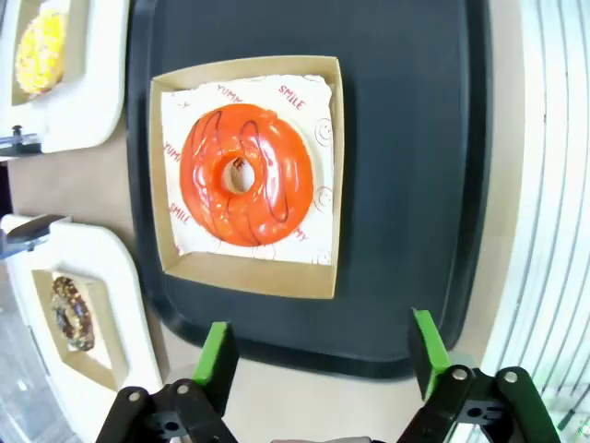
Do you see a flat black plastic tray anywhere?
Yes
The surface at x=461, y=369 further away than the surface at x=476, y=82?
No
